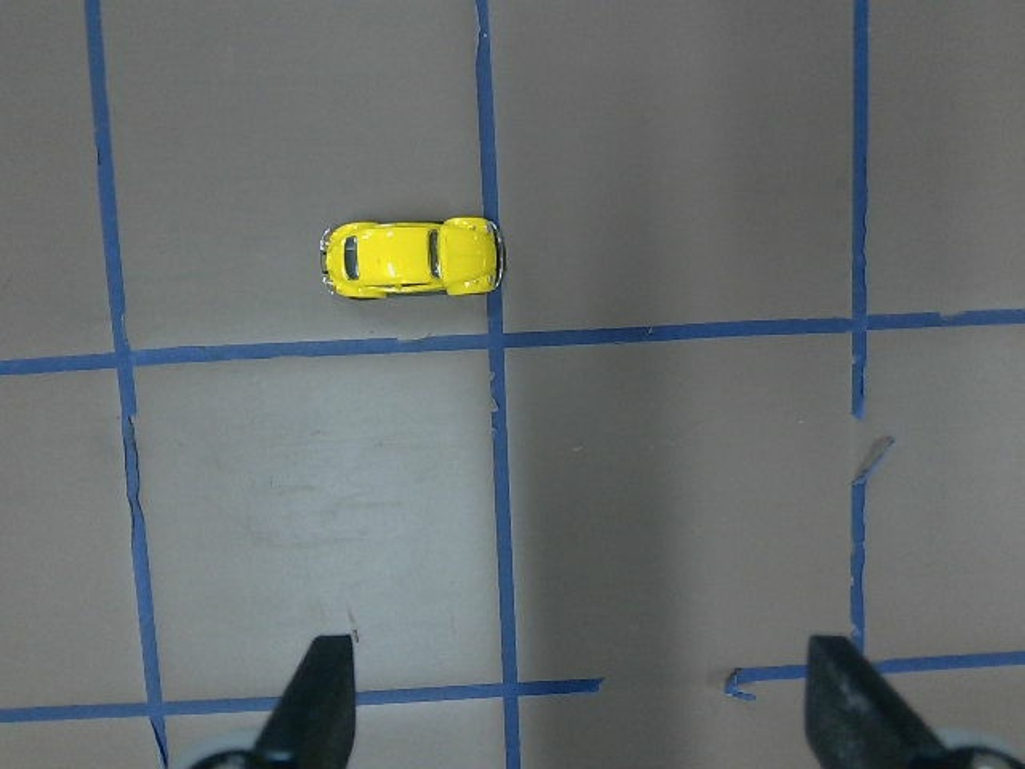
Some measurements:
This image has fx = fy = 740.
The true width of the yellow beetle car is 42 mm.
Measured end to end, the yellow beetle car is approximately 113 mm.
